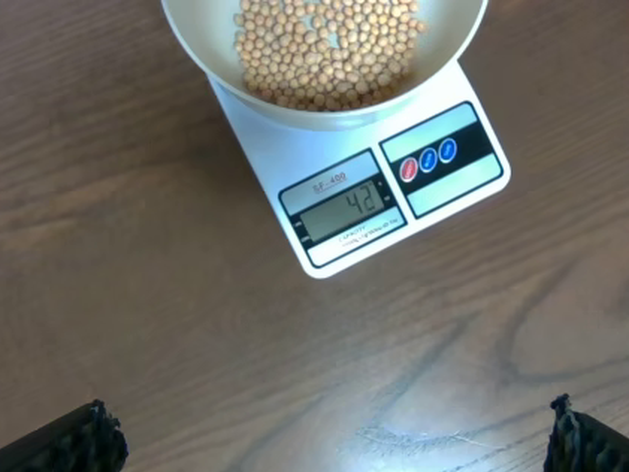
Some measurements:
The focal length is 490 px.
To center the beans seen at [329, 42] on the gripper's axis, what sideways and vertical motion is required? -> left: 0.7 cm, up: 6.7 cm
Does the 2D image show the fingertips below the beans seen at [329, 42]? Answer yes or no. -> yes
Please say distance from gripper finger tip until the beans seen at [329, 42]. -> 26.0 cm
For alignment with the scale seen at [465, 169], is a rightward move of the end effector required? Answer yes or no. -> yes
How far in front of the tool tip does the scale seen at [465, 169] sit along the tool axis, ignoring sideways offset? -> 24.3 cm
